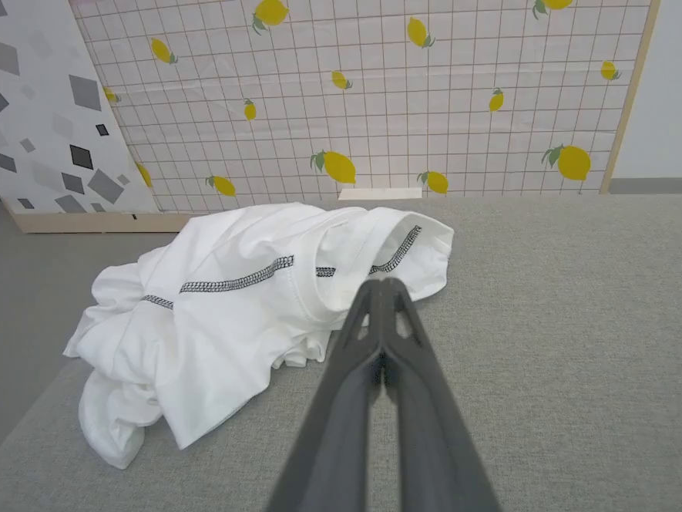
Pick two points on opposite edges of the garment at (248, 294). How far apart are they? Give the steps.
Real size ≈ 25.0 cm
Edges: (82, 397), (388, 208)
Apparent size = √((388 - 82)² + (397 - 208)²) = 360 px
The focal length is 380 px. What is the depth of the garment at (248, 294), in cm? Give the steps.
Distance from the camera = focal length × real size / apparent size = 380 × 25.0 / 360 = 26.4 cm
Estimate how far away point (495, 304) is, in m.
0.30
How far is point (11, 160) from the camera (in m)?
1.06
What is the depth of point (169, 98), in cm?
91.7
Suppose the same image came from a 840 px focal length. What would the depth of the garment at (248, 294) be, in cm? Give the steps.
Distance from the camera = focal length × real size / apparent size = 840 × 25.0 / 360 = 58.3 cm
